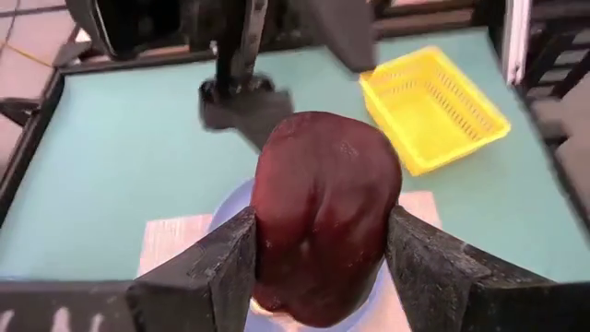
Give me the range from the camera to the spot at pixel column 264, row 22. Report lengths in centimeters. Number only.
16.4
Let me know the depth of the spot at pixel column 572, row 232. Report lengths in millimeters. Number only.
313
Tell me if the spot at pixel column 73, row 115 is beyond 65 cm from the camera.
No.
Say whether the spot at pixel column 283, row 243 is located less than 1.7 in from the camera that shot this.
No.
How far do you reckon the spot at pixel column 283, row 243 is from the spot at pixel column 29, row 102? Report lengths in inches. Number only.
23.9
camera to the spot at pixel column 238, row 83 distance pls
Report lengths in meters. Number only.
0.192
